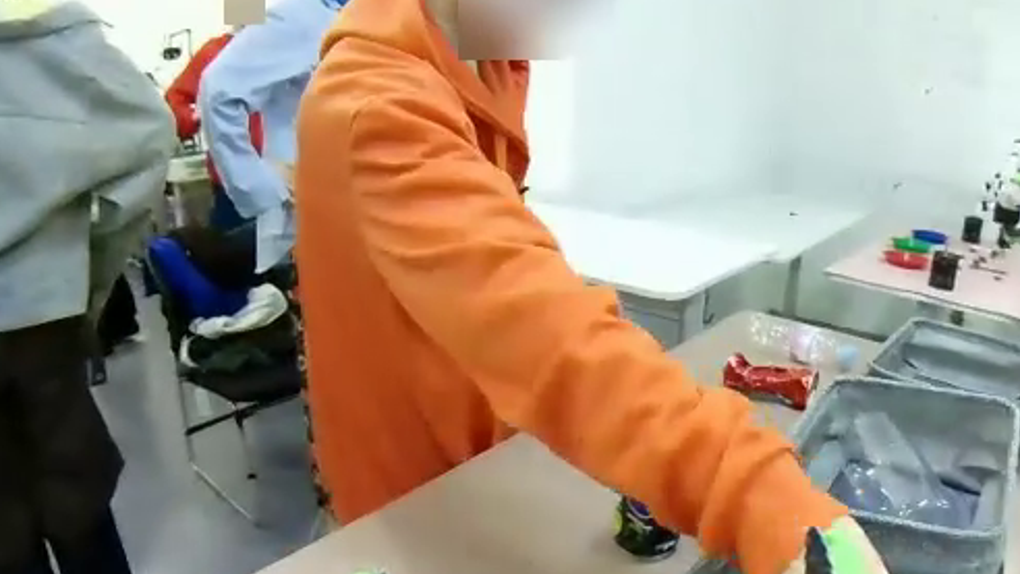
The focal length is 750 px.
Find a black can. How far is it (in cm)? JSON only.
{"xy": [637, 546], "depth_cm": 65.7}
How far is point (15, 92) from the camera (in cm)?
78.6
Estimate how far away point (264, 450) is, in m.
2.472
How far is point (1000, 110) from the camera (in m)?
2.943
